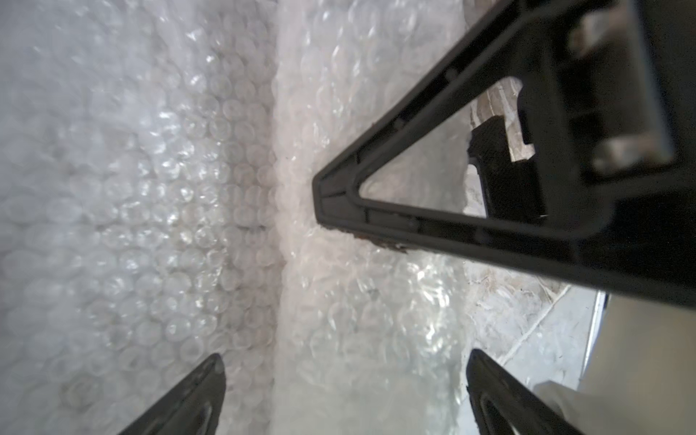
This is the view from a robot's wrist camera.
Taken left-right from the claw, the bubble wrap near (141, 261) is located 9.2 cm left.
Ignoring sideways offset, the bubble wrap near (141, 261) is ahead of the fingertips along the approach axis by 2.9 cm.
